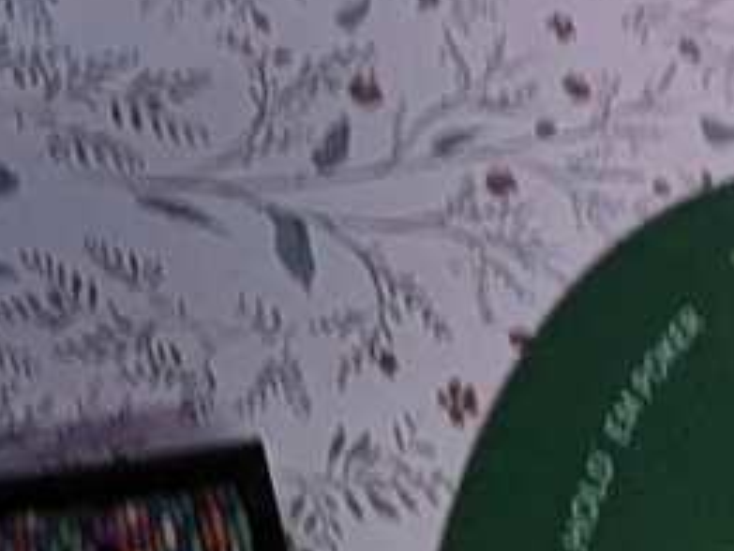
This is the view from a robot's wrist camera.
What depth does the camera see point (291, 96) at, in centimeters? Around 42.2 cm
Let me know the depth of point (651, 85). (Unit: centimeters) Around 46.4 cm
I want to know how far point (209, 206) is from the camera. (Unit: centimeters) Around 38.9 cm
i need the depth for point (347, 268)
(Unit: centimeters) Around 38.6 cm
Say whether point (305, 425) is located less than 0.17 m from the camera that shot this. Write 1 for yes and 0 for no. 0
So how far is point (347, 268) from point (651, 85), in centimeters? Around 19.3 cm
